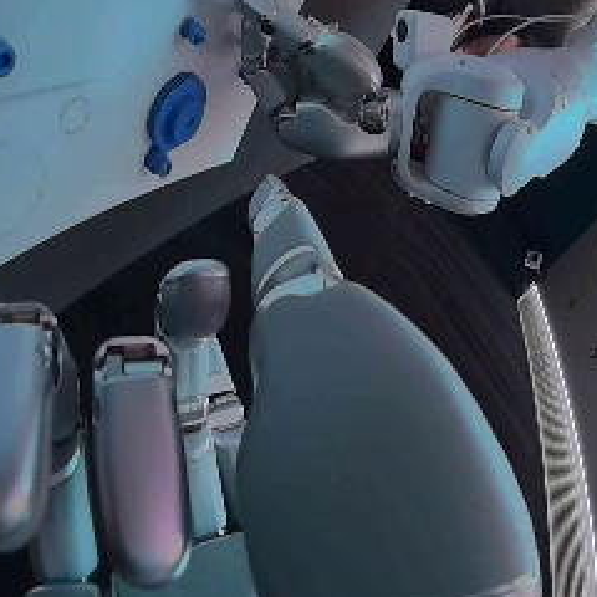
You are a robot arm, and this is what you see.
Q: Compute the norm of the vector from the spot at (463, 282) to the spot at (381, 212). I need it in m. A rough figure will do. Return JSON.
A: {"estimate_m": 0.7}
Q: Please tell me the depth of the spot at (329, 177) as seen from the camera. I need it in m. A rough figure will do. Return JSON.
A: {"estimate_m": 1.7}
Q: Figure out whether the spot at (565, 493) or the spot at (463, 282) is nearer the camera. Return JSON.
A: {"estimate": "spot at (565, 493)"}
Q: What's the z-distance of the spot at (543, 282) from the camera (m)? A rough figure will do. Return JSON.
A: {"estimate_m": 2.6}
